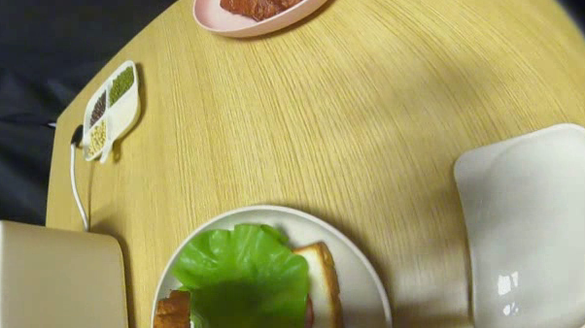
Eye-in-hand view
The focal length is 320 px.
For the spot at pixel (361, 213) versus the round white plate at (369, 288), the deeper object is the spot at pixel (361, 213).
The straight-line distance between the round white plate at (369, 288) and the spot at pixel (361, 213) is 0.059 metres.
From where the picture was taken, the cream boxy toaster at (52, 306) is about 0.203 metres away.
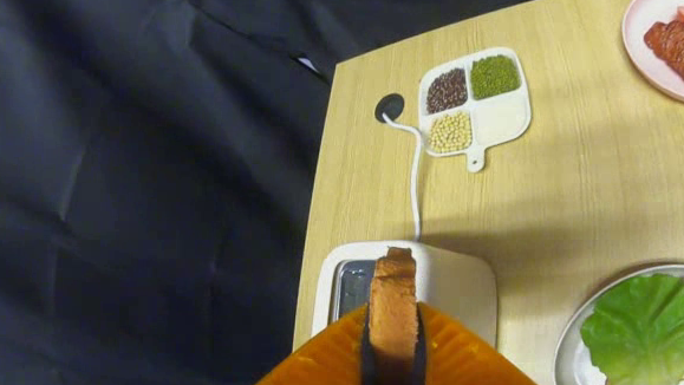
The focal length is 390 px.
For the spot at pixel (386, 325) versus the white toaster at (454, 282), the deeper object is the white toaster at (454, 282).
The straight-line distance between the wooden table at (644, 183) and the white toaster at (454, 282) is 0.239 metres.
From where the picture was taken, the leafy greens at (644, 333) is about 0.249 metres away.
